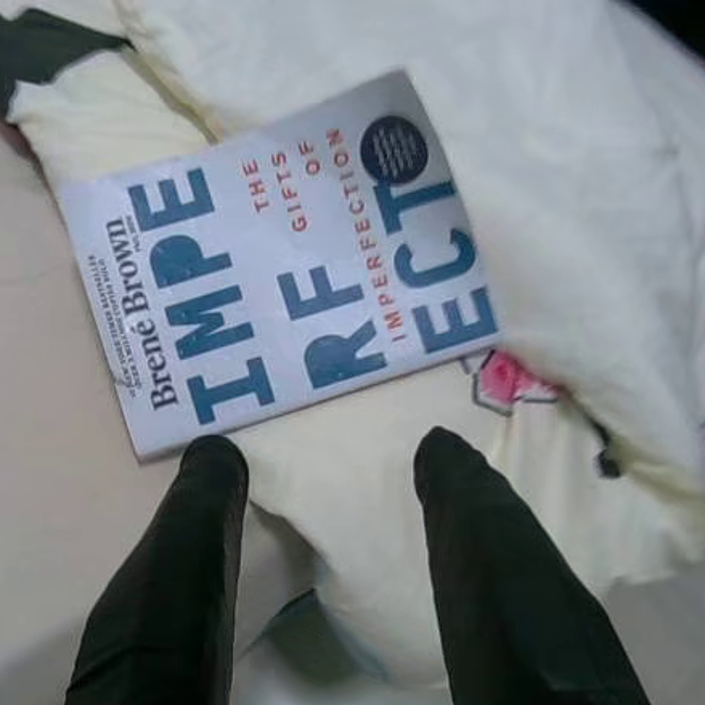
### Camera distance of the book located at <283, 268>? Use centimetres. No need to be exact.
That's 33 centimetres.

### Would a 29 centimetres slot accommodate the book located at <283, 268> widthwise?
yes

